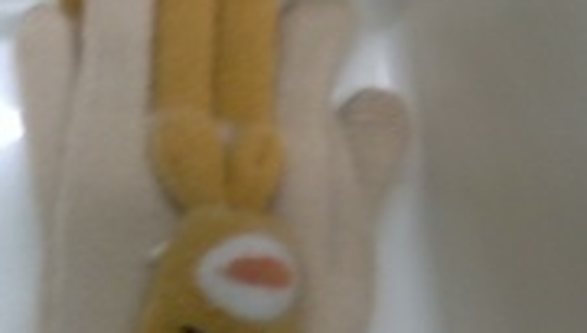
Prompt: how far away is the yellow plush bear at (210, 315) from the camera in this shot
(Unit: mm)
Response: 145 millimetres, roughly.

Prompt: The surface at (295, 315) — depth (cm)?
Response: The camera is 16.0 centimetres from the surface at (295, 315).

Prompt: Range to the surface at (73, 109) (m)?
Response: It's about 0.183 metres away.

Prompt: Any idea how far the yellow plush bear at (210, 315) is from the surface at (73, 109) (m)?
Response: 0.072 metres or so.

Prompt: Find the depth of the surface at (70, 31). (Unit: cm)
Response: Roughly 20.2 centimetres.

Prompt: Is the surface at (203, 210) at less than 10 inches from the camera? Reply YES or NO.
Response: YES.

